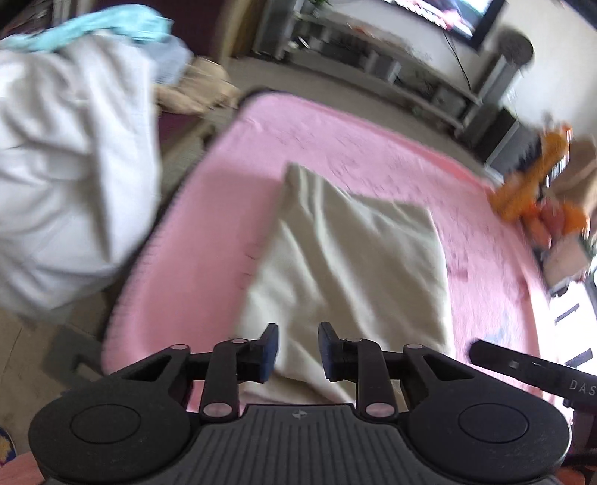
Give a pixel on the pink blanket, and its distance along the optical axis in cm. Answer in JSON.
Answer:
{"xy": [231, 209], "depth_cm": 28.4}

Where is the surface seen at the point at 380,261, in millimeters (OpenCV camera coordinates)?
(80, 0, 270)

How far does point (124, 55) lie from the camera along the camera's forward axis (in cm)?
14.2

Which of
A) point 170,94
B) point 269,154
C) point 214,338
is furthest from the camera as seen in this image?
point 269,154

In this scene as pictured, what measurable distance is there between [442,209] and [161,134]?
0.440 meters

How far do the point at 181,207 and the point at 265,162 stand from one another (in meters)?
0.135

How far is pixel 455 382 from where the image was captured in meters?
0.064

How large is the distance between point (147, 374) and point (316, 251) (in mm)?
196

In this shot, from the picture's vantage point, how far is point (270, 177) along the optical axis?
1.090ft

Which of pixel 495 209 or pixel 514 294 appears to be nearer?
pixel 514 294

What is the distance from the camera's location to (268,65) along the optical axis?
5.573 ft

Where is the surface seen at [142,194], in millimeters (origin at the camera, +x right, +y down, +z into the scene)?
(-136, -57, 205)

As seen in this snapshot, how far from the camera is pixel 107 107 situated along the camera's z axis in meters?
0.143

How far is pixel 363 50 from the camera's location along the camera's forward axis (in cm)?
166.6

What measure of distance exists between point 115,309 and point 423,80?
2508mm

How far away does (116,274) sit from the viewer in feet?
0.674

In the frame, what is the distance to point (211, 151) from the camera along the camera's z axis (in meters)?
0.332
